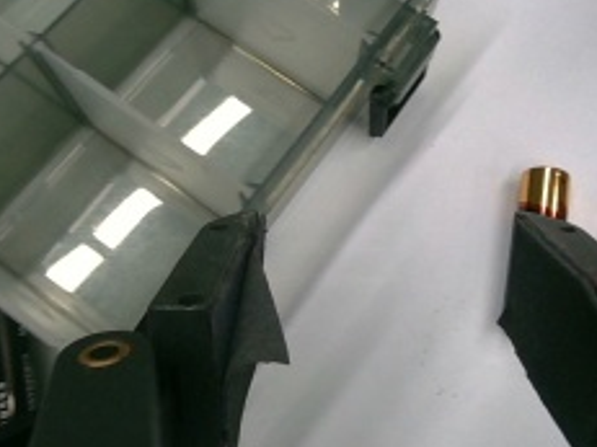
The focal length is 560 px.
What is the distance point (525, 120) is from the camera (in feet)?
1.01

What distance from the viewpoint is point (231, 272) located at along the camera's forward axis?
0.09 meters

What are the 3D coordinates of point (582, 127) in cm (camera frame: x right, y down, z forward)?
(16.4, -5.5, 31.4)

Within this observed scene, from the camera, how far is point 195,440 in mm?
79

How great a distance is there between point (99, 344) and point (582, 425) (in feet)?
0.23

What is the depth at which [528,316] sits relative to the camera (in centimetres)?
9.8

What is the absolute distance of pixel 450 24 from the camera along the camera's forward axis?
1.090 feet

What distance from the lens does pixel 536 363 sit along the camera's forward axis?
0.09 metres

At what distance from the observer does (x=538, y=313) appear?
9.2cm

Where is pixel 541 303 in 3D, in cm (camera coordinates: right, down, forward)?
(4.1, 1.4, 9.2)

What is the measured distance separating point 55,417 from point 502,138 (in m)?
0.28

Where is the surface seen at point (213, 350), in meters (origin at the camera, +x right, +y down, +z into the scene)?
(-0.011, 0.017, 0.076)

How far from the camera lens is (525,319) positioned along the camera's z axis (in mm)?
99

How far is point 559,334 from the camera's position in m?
0.09
